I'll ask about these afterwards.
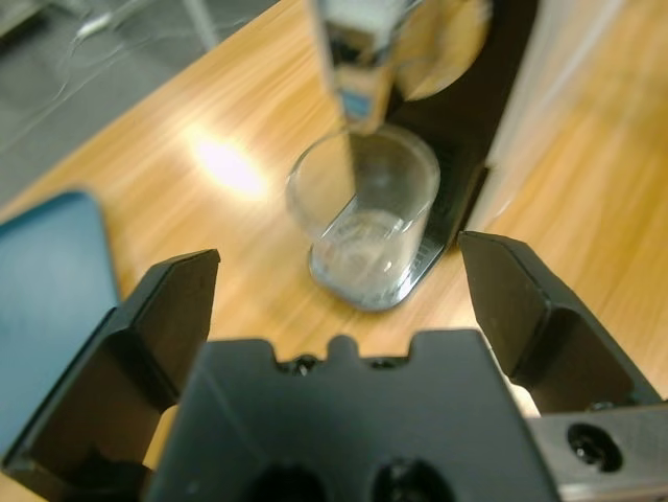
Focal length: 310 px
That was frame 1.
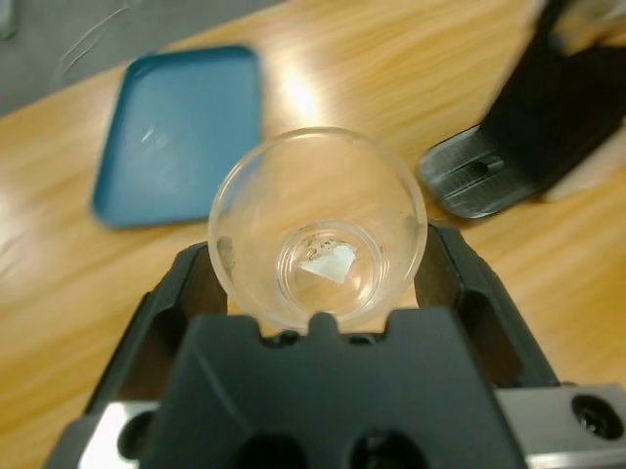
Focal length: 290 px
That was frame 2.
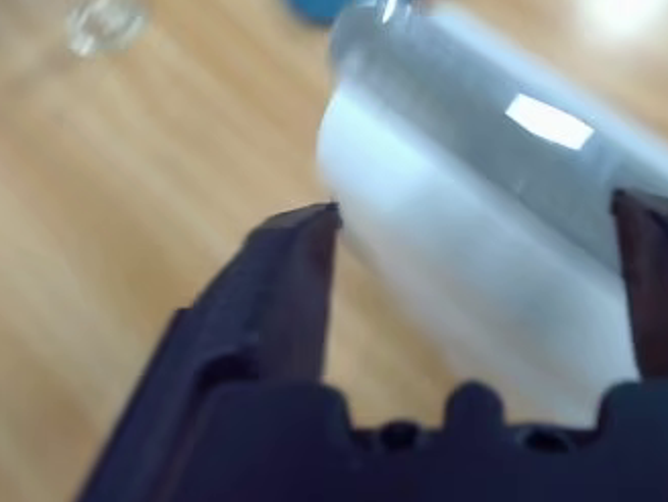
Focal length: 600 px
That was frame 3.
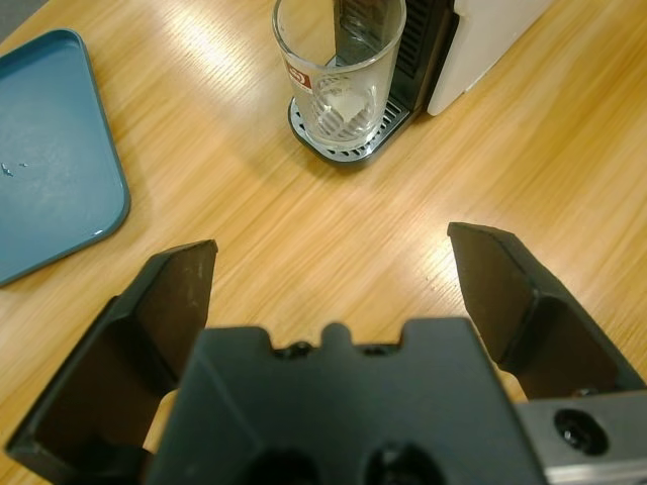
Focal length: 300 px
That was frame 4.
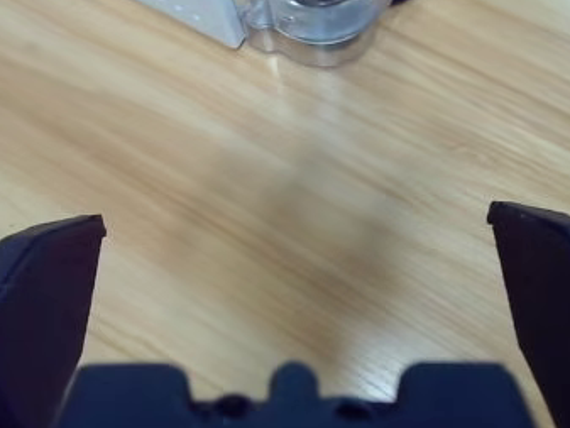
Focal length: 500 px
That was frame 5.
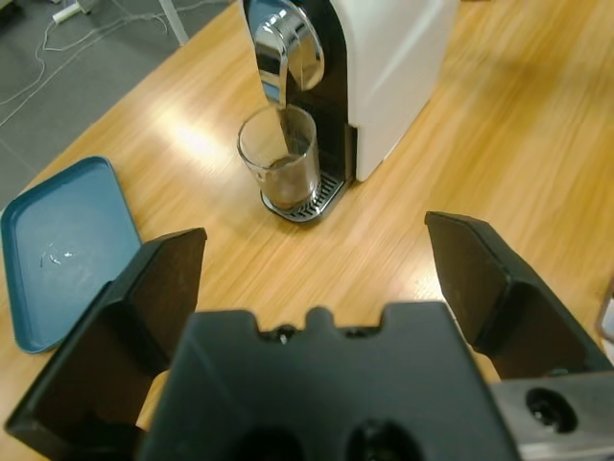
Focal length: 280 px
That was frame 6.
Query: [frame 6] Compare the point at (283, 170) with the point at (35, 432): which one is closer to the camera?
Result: point at (35, 432)
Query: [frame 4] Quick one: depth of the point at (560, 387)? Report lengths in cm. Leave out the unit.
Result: 7.1
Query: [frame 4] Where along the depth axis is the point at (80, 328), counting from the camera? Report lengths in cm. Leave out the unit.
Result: 24.7
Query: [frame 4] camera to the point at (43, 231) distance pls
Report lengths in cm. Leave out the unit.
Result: 26.2
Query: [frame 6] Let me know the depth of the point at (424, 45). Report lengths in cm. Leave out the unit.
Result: 26.7
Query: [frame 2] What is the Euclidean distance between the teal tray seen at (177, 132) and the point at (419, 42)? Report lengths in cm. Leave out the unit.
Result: 31.2
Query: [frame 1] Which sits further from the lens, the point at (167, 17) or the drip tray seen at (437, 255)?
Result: point at (167, 17)
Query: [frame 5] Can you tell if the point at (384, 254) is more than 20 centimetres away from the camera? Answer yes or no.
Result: yes
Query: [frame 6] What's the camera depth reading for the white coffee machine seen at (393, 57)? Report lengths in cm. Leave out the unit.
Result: 23.3
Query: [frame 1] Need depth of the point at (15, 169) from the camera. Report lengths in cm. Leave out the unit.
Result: 157.5
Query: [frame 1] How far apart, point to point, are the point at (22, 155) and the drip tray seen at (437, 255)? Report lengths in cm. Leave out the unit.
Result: 236.0
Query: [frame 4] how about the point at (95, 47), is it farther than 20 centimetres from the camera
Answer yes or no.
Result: yes
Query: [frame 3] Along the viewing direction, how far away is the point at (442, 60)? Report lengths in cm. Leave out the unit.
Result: 22.4
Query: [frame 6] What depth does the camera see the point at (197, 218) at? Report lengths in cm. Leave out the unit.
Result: 36.1
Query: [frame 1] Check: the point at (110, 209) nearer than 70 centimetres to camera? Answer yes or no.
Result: yes
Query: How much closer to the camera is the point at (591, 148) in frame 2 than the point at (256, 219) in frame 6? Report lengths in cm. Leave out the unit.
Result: 15.0
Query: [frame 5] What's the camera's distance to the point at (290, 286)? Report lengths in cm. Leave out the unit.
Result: 27.1
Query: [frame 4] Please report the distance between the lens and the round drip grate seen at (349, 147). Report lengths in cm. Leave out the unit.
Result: 23.2
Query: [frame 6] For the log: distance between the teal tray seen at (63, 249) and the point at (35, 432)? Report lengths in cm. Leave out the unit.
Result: 41.5
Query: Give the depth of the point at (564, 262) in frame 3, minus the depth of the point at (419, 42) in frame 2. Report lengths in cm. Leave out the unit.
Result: -16.3
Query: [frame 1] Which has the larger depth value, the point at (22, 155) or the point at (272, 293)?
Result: point at (22, 155)
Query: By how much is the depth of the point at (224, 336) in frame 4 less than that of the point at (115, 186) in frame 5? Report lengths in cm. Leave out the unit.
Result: 23.6
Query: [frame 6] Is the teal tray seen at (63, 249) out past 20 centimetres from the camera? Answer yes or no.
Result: yes
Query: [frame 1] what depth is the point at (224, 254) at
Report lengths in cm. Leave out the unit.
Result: 27.1
